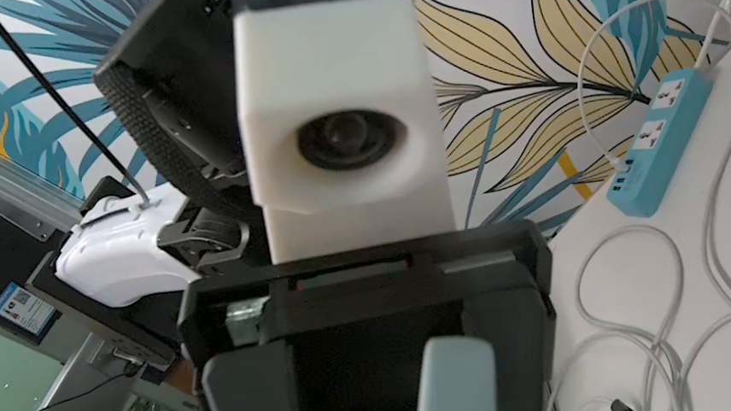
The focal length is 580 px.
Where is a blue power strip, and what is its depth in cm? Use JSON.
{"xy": [638, 185], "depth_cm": 60.2}
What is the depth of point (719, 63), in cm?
64.0
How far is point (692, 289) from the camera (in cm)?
51.6
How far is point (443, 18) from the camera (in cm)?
67.5
